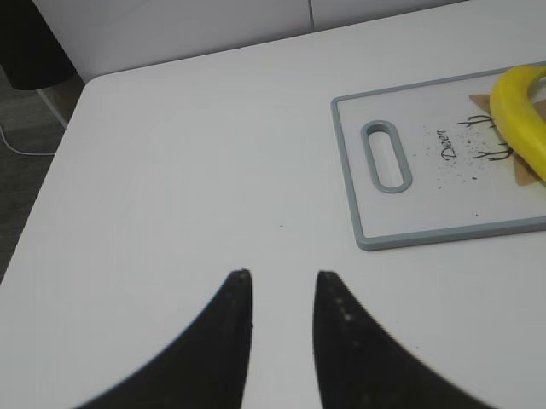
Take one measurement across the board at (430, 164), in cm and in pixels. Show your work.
True size: about 16.9 cm
Edges: (345, 179), (511, 151)
Apparent size = sqrt((511 - 345)^2 + (179 - 151)^2) = 168 px
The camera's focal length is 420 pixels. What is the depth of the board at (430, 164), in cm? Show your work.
Distance = focal length * true size / apparent size = 420 * 16.9 / 168 = 42.2 cm
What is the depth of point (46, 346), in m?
0.396
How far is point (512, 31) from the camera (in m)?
0.568
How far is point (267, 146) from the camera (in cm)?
51.4
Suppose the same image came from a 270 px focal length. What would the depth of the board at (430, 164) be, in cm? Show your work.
Distance = focal length * true size / apparent size = 270 * 16.9 / 168 = 27.2 cm
